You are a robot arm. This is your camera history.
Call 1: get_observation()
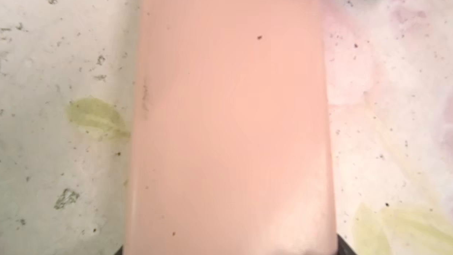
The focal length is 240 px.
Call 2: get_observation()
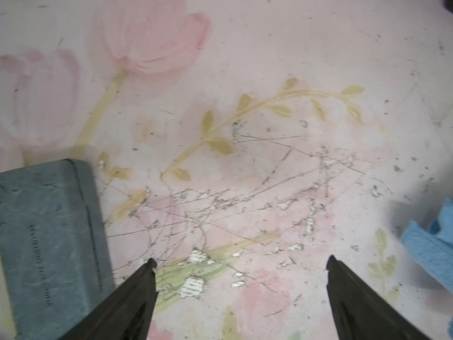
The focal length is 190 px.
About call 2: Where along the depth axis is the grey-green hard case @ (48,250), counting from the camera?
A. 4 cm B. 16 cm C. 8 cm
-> B. 16 cm
